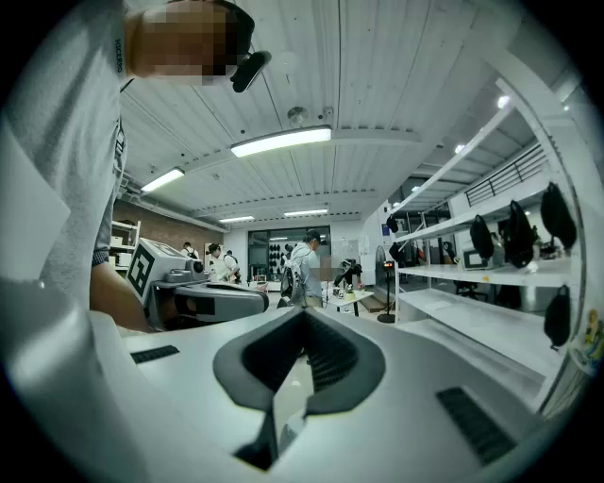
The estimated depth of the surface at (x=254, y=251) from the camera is 5.14 meters.
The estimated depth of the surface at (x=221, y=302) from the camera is 0.13 meters.
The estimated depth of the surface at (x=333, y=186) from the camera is 3.16 meters.
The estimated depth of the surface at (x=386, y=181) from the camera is 2.89 meters.
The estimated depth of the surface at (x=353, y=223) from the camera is 5.02 meters.
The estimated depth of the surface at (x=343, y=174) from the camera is 2.67 meters.
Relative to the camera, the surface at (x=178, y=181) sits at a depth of 2.29 meters.
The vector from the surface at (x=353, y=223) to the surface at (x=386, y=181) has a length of 2.27 meters.
